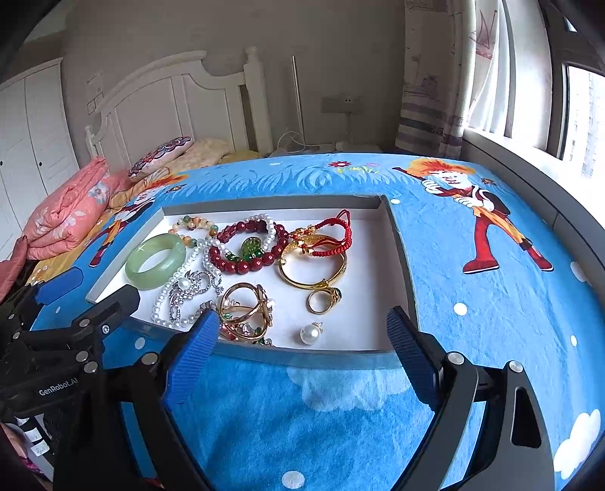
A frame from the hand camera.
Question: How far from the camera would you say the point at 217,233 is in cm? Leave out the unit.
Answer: 25.0

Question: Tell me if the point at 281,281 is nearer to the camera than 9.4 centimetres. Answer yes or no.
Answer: No

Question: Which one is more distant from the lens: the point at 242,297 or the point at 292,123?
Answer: point at 292,123

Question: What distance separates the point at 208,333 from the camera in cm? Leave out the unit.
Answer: 9.7

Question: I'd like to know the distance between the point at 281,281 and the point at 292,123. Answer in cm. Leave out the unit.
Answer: 104.2

